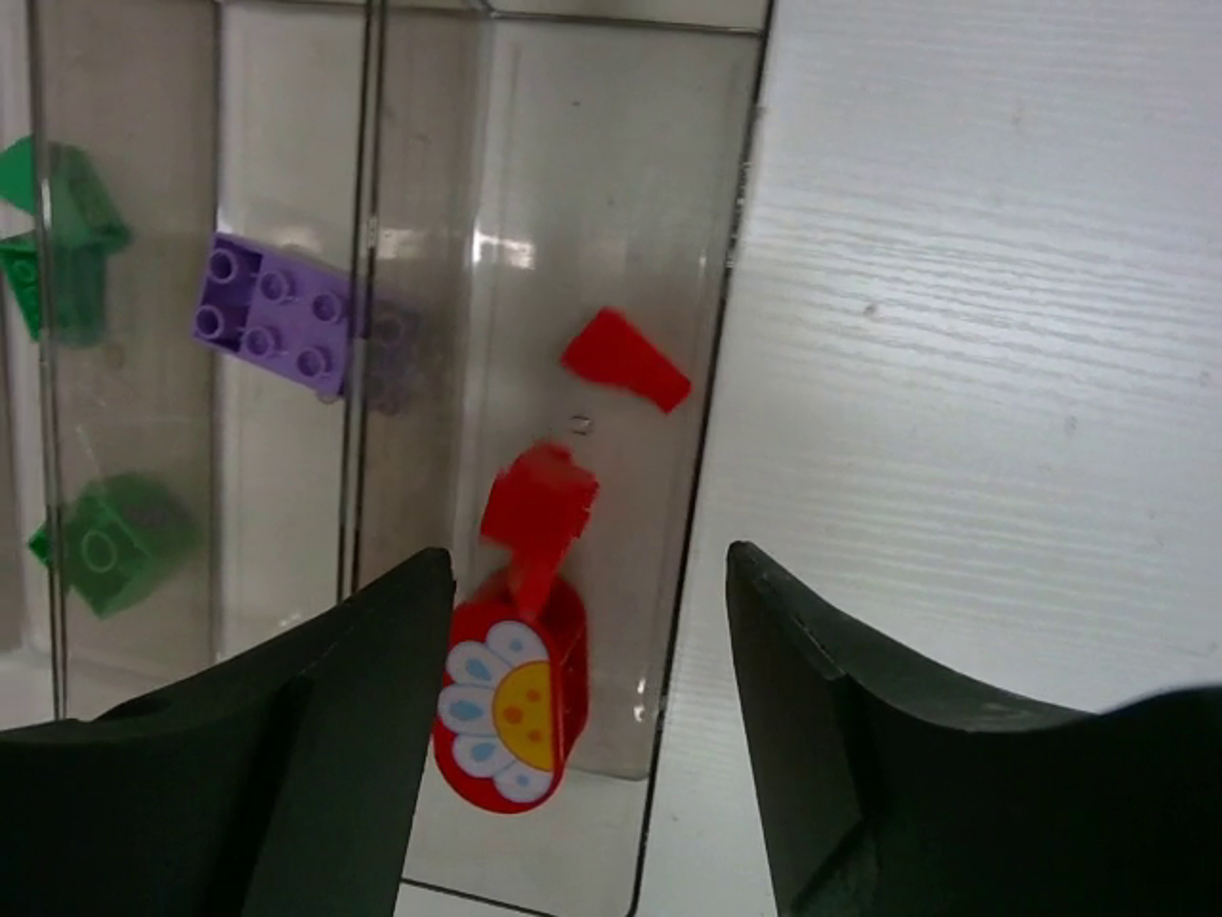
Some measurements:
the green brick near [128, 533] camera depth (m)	0.23
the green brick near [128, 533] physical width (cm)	4
